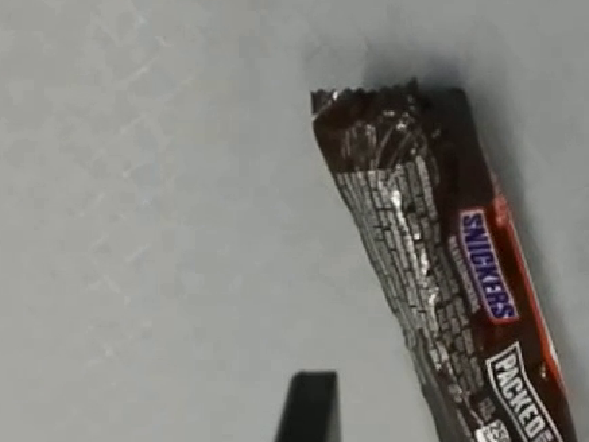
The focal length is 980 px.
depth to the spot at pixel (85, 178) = 27 centimetres
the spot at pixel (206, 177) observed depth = 26 centimetres
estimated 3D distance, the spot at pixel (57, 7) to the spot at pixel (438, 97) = 10 centimetres
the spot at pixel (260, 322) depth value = 27 centimetres
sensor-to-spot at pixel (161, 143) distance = 26 centimetres
